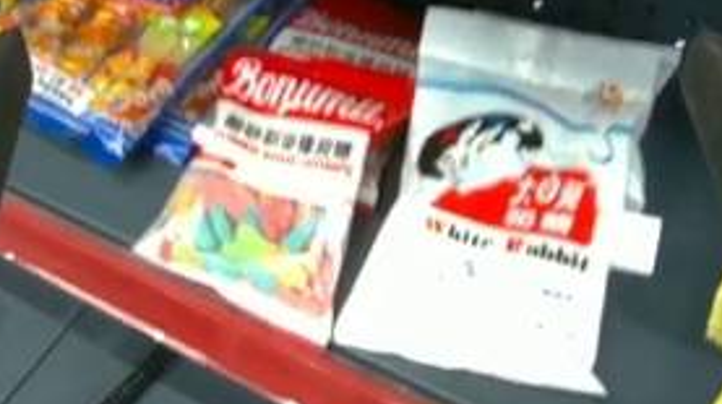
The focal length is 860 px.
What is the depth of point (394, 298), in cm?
46.5
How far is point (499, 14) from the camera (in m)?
0.636
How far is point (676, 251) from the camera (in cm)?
50.0
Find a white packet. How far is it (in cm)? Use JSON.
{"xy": [512, 222], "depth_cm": 47.2}
